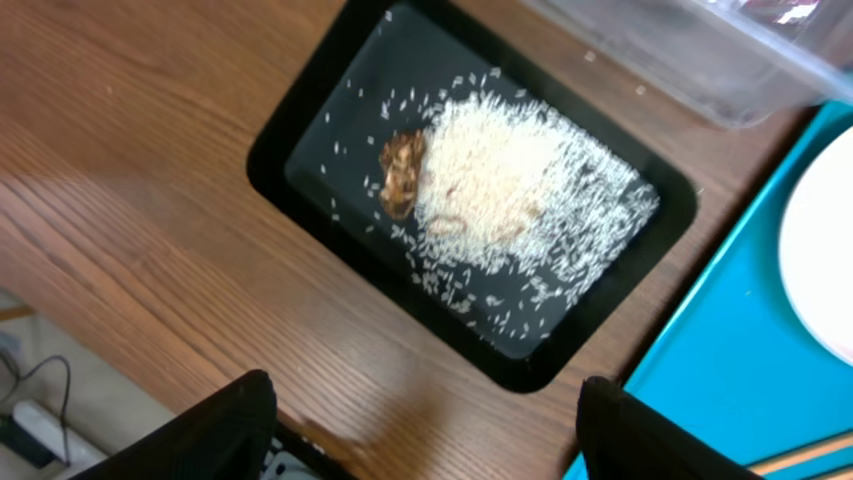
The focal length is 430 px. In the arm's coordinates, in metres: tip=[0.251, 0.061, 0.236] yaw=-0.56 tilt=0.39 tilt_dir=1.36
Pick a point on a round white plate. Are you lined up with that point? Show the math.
Round white plate: at (816, 239)
Going straight down, the gripper lands at: (470, 257)
Gap right in the image ≈ 0.233 m
Gap up in the image ≈ 0.020 m
Image right, in the arm's axes = (cos(yaw), sin(yaw)) = (cos(-0.56), sin(-0.56)) = (0.847, -0.531)
Image up, in the arm's axes = (-sin(yaw), cos(yaw)) = (0.531, 0.847)
Move = gap right × image right + gap up × image up = 0.233 × (0.847, -0.531) + 0.020 × (0.531, 0.847) = (0.208, -0.107) m
Target = tip + move = (0.251, 0.061) + (0.208, -0.107) = (0.459, -0.046) m
Length of the move = √(0.208² + (-0.107)²) = 0.234 m
Lined up (within 0.02 m)? 0.234 ≥ 0.02, so no
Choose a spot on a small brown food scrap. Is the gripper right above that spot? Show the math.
Small brown food scrap: at (401, 158)
Going straight down, the gripper lands at: (470, 257)
Gap right in the image ≈ -0.048 m
Gap up in the image ≈ 0.073 m
Image right, in the arm's axes = (cos(yaw), sin(yaw)) = (cos(-0.56), sin(-0.56)) = (0.847, -0.531)
Image up, in the arm's axes = (-sin(yaw), cos(yaw)) = (0.531, 0.847)
Move = gap right × image right + gap up × image up = -0.048 × (0.847, -0.531) + 0.073 × (0.531, 0.847) = (-0.002, 0.087) m
Target = tip + move = (0.251, 0.061) + (-0.002, 0.087) = (0.249, 0.148) m
Length of the move = √((-0.002)² + 0.087²) = 0.087 m
Lined up (within 0.02 m)? 0.087 ≥ 0.02, so no
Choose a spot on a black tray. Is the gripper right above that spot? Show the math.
Black tray: at (371, 60)
Going straight down, the gripper lands at: (470, 257)
Gap right in the image ≈ -0.078 m
Gap up in the image ≈ 0.148 m
Image right, in the arm's axes = (cos(yaw), sin(yaw)) = (cos(-0.56), sin(-0.56)) = (0.847, -0.531)
Image up, in the arm's axes = (-sin(yaw), cos(yaw)) = (0.531, 0.847)
Move = gap right × image right + gap up × image up = -0.078 × (0.847, -0.531) + 0.148 × (0.531, 0.847) = (0.013, 0.167) m
Target = tip + move = (0.251, 0.061) + (0.013, 0.167) = (0.264, 0.228) m
Length of the move = √(0.013² + 0.167²) = 0.168 m
Lined up (within 0.02 m)? 0.168 ≥ 0.02, so no
